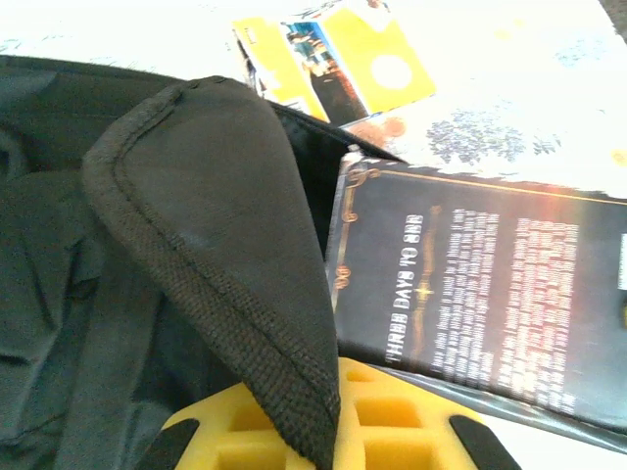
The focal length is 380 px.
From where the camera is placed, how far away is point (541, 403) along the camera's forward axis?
0.199m

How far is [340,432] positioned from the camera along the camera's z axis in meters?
0.060

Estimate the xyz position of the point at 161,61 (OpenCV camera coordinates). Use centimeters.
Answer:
(-17.5, -19.6, 42.6)

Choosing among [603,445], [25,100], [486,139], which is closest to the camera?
[603,445]

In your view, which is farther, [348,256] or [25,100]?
[25,100]

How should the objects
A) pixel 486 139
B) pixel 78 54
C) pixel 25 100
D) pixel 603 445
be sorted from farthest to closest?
pixel 486 139, pixel 78 54, pixel 25 100, pixel 603 445

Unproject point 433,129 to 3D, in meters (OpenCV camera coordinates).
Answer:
(0.145, -0.131, 0.472)

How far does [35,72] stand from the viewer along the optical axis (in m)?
0.318

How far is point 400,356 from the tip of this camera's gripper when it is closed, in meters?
0.133

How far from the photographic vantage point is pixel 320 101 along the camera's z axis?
44.1cm

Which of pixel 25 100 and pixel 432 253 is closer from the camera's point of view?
pixel 432 253

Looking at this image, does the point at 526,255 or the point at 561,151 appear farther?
the point at 561,151

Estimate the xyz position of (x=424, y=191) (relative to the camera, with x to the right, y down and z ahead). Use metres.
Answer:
(0.063, -0.026, 0.222)

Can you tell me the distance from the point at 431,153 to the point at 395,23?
18.6 cm

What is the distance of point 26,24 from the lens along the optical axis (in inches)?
15.98

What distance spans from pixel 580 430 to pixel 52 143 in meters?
0.426

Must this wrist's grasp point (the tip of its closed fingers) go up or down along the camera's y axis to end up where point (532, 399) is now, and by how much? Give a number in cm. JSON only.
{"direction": "down", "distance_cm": 5.3}

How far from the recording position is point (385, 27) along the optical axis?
490 millimetres

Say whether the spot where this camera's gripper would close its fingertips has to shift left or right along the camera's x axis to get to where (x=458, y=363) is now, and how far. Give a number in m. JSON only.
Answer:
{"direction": "right", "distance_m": 0.076}

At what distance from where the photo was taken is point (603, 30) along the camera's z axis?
0.587 m

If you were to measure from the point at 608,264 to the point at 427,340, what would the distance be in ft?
0.346

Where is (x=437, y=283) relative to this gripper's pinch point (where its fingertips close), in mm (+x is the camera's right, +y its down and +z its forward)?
(67, -7, 123)

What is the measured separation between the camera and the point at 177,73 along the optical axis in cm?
42.5

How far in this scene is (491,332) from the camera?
209 mm

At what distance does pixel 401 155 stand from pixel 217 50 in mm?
249

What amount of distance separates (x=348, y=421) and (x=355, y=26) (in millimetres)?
511

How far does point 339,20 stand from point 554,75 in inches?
12.66
